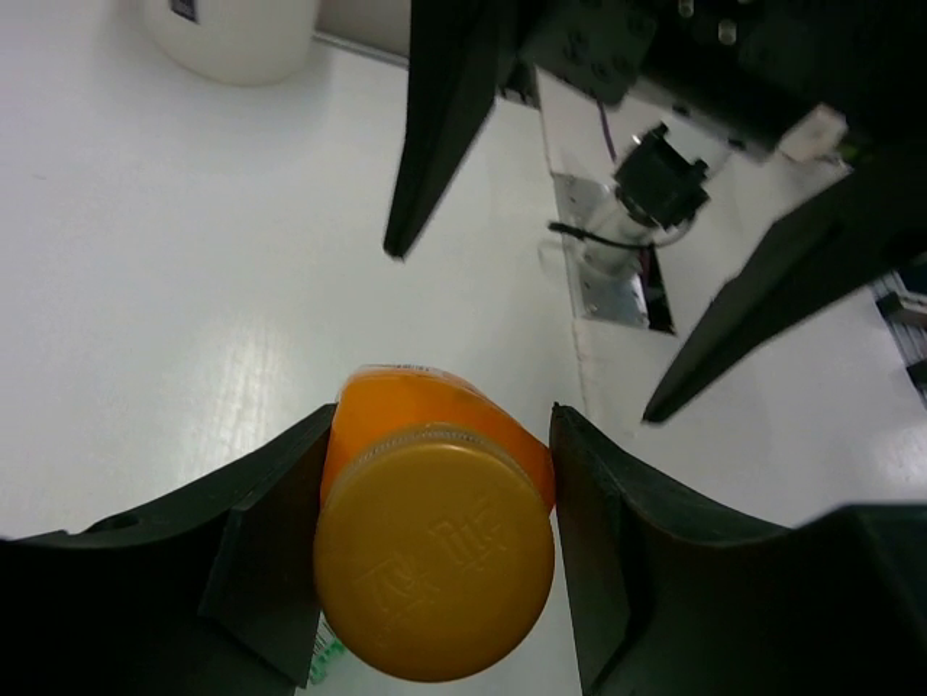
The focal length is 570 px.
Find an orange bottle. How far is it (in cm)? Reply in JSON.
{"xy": [432, 557], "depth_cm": 8.8}
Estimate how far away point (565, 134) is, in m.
0.726
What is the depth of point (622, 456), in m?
0.105
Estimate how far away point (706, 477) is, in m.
0.543
